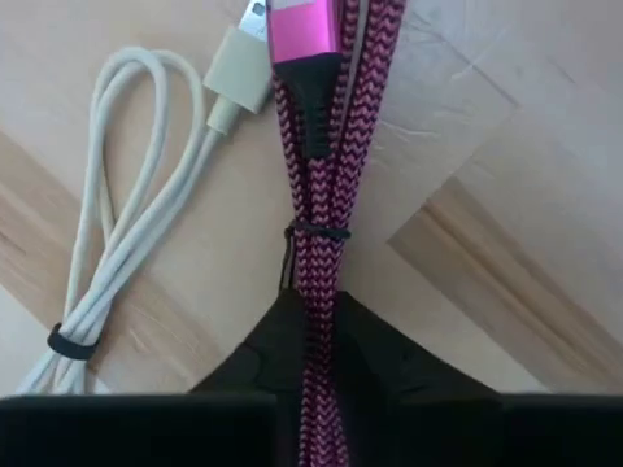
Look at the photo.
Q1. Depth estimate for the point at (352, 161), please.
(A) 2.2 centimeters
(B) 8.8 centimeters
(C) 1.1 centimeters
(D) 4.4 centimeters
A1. B

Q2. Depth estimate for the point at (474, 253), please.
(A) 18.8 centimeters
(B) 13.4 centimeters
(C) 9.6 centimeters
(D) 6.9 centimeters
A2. C

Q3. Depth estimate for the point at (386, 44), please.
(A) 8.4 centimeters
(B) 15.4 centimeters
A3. A

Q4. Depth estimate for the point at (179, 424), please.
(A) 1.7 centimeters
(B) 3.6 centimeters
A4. B

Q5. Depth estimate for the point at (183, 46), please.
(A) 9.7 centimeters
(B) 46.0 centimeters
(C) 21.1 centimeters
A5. A

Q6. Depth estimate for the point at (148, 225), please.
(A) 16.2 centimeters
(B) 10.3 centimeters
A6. B

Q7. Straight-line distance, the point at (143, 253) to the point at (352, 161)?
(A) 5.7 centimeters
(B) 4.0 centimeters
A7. A

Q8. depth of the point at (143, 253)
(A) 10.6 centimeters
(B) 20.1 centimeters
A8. A

